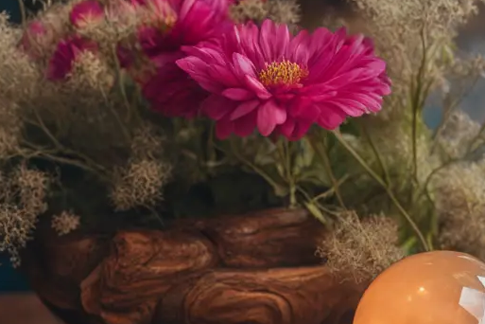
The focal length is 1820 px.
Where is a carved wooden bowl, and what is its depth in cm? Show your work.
Location: (205, 293)
Endpoints: (27, 273), (353, 311)
Size in the image = √((353 − 27)² + (311 − 273)²) = 328 px
Actual size ≈ 12.7 cm
Depth = focal length × actual size / size in the image = 1820 × 12.7 / 328 = 70.5 cm
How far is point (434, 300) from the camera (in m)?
0.619
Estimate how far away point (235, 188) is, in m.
0.718
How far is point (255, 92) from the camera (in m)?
0.648
